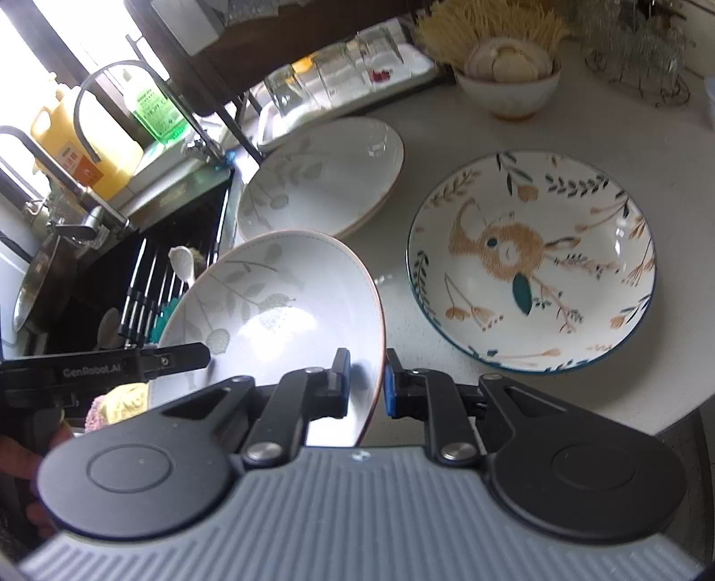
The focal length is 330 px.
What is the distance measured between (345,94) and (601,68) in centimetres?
37.1

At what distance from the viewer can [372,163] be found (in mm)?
331

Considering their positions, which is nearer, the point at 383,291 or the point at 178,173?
the point at 383,291

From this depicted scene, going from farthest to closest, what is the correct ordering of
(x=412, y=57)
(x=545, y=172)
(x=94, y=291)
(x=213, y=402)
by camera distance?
(x=94, y=291)
(x=412, y=57)
(x=545, y=172)
(x=213, y=402)

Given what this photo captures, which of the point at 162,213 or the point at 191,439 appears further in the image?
the point at 162,213

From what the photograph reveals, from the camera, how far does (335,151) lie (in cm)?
36.6

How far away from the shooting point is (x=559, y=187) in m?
0.227

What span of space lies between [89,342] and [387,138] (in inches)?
35.26

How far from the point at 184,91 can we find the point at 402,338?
1.540ft

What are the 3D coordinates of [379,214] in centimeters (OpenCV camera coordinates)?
(1.6, -5.7, 30.9)

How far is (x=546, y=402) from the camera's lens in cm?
6.9

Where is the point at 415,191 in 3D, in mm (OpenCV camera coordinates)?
(51, -80, 308)

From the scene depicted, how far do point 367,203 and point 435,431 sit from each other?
278 mm

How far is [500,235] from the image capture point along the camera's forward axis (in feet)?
0.786

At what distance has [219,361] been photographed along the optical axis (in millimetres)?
196

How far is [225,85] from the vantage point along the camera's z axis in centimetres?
39.0

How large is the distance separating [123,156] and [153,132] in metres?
0.103

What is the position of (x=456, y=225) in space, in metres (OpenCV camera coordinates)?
(0.075, -0.039, 0.253)

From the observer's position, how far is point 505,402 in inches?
2.86

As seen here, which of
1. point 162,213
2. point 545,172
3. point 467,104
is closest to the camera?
point 545,172

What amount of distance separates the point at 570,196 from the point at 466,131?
0.154 m

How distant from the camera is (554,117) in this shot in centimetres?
29.6

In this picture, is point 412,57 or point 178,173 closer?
point 412,57
